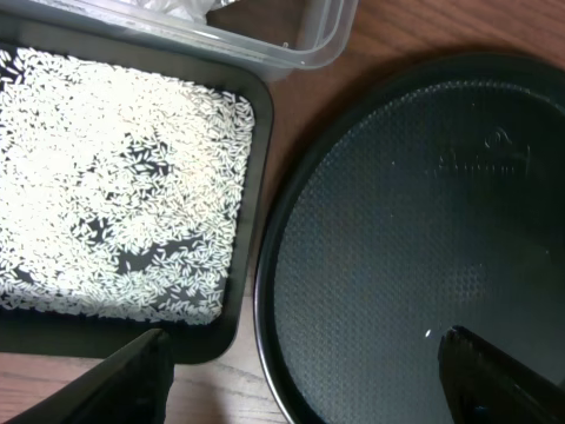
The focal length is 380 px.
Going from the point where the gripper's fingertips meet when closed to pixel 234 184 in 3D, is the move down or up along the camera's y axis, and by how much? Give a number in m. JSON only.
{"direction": "up", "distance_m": 0.053}

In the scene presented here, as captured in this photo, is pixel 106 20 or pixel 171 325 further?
pixel 171 325

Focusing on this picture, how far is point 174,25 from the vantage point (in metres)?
0.191

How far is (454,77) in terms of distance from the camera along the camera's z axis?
0.275 meters

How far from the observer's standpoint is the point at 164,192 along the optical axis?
0.265 m

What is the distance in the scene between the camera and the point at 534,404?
58 millimetres

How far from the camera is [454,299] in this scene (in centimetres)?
30.8

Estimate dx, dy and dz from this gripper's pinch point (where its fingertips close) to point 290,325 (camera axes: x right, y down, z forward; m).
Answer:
(0.000, 0.052, 0.195)

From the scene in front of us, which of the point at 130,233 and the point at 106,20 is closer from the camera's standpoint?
the point at 106,20

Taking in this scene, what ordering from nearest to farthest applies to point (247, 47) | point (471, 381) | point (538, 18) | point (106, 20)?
point (471, 381)
point (247, 47)
point (106, 20)
point (538, 18)

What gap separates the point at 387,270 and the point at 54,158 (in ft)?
0.804

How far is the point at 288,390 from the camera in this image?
0.292 metres

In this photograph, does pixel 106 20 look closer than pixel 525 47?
Yes

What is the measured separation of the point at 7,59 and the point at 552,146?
396 millimetres

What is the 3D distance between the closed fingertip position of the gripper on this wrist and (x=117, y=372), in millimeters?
43

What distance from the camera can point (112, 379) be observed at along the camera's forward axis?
7.2 centimetres

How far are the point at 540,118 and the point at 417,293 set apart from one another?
0.175 metres

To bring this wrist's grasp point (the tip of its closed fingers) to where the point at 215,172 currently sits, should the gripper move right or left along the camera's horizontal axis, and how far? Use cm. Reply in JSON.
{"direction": "left", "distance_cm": 5.1}

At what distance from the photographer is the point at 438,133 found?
285mm

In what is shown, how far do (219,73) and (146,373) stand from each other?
0.211 m

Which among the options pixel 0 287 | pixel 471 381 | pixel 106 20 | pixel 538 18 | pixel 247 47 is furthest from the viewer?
pixel 538 18

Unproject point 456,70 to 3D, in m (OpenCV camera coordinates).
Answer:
(0.128, -0.104, 0.272)

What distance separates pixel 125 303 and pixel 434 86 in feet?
0.890

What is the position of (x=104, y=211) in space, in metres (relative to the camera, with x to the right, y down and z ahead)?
(-0.118, 0.000, 0.262)

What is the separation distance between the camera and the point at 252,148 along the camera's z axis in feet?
0.878

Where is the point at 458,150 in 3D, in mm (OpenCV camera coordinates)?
(138, -48, 289)

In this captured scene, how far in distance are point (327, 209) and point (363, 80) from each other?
0.098m
